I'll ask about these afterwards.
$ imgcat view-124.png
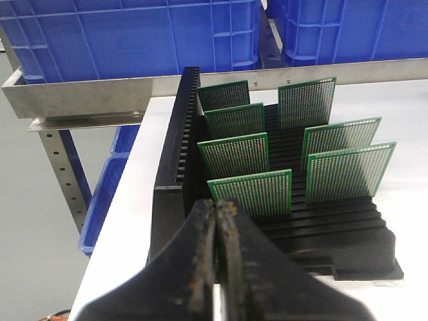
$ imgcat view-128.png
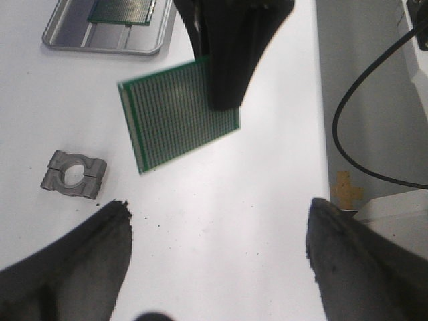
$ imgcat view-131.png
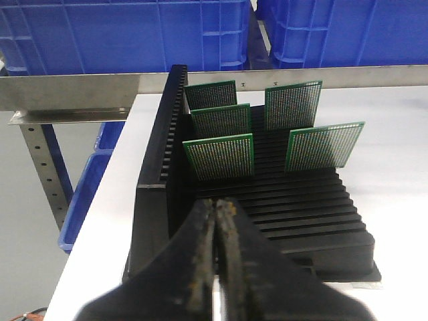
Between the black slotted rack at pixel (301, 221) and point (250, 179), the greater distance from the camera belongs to point (250, 179).
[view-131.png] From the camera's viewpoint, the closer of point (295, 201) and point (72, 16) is point (295, 201).
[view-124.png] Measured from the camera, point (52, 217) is one hundred forty-three centimetres away.
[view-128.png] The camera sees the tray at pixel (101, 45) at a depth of forty centimetres.
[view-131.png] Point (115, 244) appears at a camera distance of thirty centimetres.
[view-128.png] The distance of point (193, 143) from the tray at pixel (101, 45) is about twenty-eight centimetres.
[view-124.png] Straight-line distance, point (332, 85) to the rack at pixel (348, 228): sixteen centimetres.
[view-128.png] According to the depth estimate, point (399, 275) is seven centimetres from the camera.
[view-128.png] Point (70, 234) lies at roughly nine centimetres from the camera.
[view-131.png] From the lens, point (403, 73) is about fifty-eight centimetres away.
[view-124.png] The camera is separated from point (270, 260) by eight centimetres.
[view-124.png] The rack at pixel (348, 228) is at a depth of twenty-seven centimetres.
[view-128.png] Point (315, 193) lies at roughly thirty centimetres from the camera.
